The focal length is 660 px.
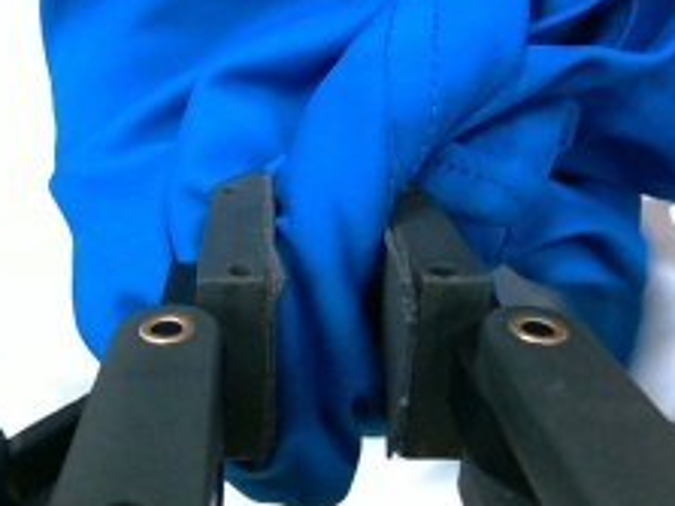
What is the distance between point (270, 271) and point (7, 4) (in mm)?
211

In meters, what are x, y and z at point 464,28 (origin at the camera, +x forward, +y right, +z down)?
(0.083, 0.016, -0.028)

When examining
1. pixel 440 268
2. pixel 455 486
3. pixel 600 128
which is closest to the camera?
pixel 440 268

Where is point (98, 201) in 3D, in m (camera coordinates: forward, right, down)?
(0.104, -0.039, -0.008)

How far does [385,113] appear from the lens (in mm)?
82

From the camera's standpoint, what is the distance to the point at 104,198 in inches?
4.09

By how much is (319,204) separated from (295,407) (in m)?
0.027

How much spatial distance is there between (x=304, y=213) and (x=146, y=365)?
0.032 metres

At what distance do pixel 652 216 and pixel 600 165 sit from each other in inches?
3.48

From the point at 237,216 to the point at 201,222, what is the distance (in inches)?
0.43

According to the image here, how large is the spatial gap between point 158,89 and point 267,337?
0.064m

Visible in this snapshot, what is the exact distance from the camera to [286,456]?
87mm

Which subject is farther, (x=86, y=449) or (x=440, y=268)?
(x=440, y=268)

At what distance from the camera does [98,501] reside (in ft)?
0.164

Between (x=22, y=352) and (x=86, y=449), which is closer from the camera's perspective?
(x=86, y=449)

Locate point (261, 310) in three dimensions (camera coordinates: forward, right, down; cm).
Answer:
(7.4, -0.9, 0.6)

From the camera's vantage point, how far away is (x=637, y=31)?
97 millimetres

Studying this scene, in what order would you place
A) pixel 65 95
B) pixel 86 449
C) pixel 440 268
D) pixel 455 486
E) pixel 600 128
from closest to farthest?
pixel 86 449
pixel 440 268
pixel 600 128
pixel 65 95
pixel 455 486

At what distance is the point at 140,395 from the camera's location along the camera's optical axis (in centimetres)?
6.0

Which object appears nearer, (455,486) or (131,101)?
(131,101)

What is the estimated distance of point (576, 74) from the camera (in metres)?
0.091

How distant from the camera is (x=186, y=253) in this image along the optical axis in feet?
0.298

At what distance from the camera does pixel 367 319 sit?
0.089 metres
